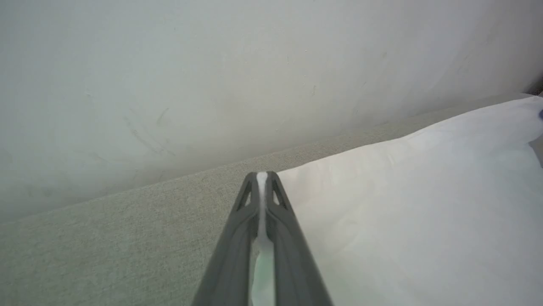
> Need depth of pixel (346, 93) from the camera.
approximately 13.8 inches
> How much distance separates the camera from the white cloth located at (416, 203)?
approximately 7.6 inches
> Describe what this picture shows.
A dark gripper is in front of a white, cloth-like sheet lying on a grey surface beside a pale wall.
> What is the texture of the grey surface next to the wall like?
It looks finely speckled.
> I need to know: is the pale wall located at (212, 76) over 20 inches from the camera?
no
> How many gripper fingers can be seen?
There are two gripper fingers.
